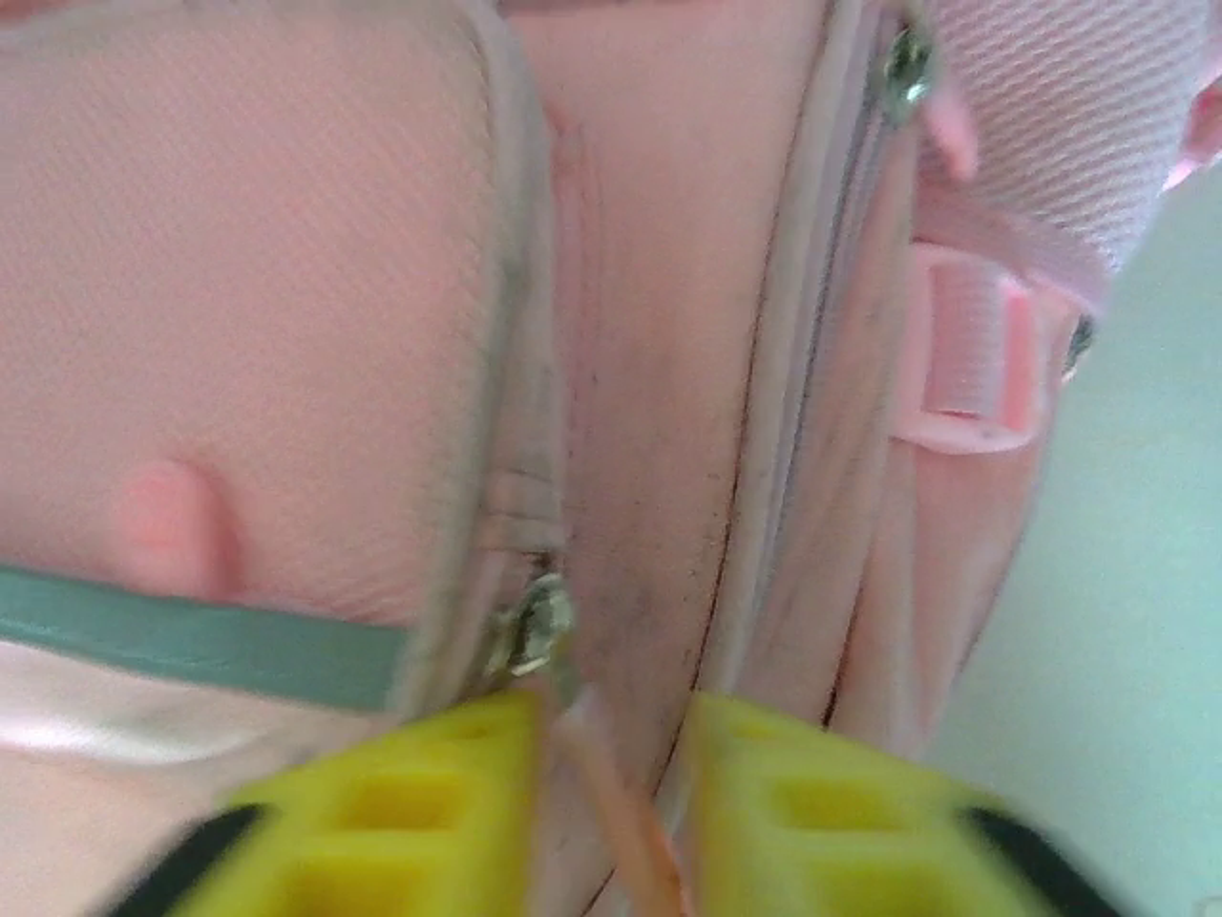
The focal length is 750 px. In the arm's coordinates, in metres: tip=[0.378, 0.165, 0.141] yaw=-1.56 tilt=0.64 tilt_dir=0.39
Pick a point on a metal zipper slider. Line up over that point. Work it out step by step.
Metal zipper slider: pixel (537, 627)
Going straight down, the gripper lands at: (637, 709)
Offset right in the picture: about -0.008 m
Offset up in the picture: about 0.012 m
Picture right, in the arm's axes = (cos(yaw), sin(yaw)) = (cos(-1.56), sin(-1.56)) = (0.011, -1.000)
Picture up, in the arm's axes = (-sin(yaw), cos(yaw)) = (1.000, 0.011)
Move = offset right * picture right + offset up * picture up = -0.008 * (0.011, -1.000) + 0.012 * (1.000, 0.011) = (0.012, 0.008) m
New position = tip + move = (0.378, 0.165) + (0.012, 0.008) = (0.390, 0.173) m
Distance to move = sqrt(0.012^2 + 0.008^2) = 0.014 m
Already lined up (within 0.02 m)? 0.014 < 0.02, so yes
